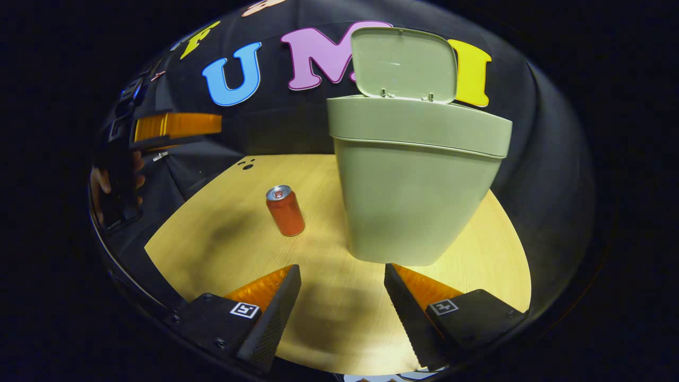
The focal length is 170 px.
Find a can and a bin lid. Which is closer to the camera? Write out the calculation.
Can: at (281, 198), depth ≈ 30.8 cm
Bin lid: at (411, 75), depth ≈ 20.9 cm
Compare the depths: 20.9 < 30.8
Closer to the camera: bin lid
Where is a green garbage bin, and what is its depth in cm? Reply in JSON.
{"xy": [420, 145], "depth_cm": 12.8}
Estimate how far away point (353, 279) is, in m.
0.266
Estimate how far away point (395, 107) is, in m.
0.115
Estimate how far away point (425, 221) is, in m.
0.189
